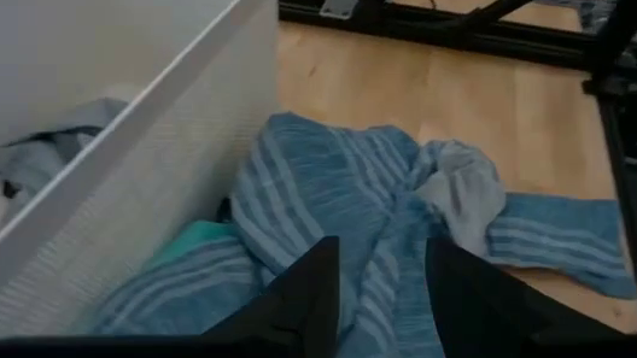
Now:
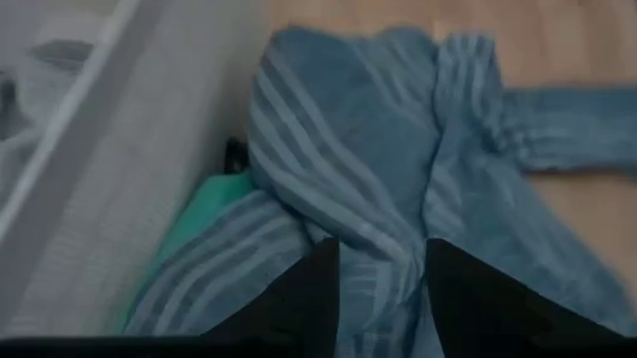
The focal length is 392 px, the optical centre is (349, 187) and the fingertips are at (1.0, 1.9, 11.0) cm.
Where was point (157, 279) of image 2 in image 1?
[124, 288]
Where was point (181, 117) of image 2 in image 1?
[181, 169]
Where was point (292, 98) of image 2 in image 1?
[274, 167]
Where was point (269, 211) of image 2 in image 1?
[233, 252]
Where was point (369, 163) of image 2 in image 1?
[326, 229]
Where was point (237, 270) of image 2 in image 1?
[188, 287]
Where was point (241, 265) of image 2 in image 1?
[193, 285]
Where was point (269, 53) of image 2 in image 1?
[263, 131]
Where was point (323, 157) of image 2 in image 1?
[289, 218]
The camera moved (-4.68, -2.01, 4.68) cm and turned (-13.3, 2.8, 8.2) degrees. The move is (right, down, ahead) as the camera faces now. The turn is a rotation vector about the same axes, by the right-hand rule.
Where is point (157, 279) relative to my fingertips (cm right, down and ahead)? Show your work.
In image 1: (124, 288)
Lens distortion: small
Without the rotation = (124, 288) rotated by (13.3, -2.8, -8.2) degrees = (118, 228)
Parallax in y = 228 − 279 = -51 px
Pixels from centre = 228 − 187 = 41 px
Depth = (focal length × move down − pixels from centre × move ahead) / parallax = (392 × (-2.01) − 41 × 4.68) / (-51) = (-787.92 − 191.88) / (-51) = -979.8 / (-51) = 19.2 cm
Right of the camera = (x − centre x) × depth / focal length = (157 − 349) × 19.2 / 392 = -9.4 cm
Down from the camera = (y − centre y) × depth / focal length = (279 − 187) × 19.2 / 392 = 4.5 cm
Offset = (right, down, depth) − fingertips = (-9.4, 4.5, 19.2) − (1.0, 1.9, 11.0) = (-10.4, 2.6, 8.2) cm
Between the fingers? no
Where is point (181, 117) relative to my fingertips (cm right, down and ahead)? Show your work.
In image 1: (181, 169)
Lens distortion: small
Without the rotation = (181, 169) rotated by (13.3, -2.8, -8.2) degrees = (144, 101)
Parallax in x = 144 − 181 = -37 px
Pixels from centre = 144 − 349 = -205 px
Depth = (focal length × move right − pixels from centre × move ahead) / parallax = (392 × (-4.68) − (-205) × 4.68) / (-37) = (-1834.56 − (-959.4)) / (-37) = -875.16 / (-37) = 23.7 cm
Right of the camera = (x − centre x) × depth / focal length = (181 − 349) × 23.7 / 392 = -10.2 cm
Down from the camera = (y − centre y) × depth / focal length = (117 − 187) × 23.7 / 392 = -4.2 cm
Offset = (right, down, depth) − fingertips = (-10.2, -4.2, 23.7) − (1.0, 1.9, 11.0) = (-11.2, -6.1, 12.7) cm
Between the fingers? no
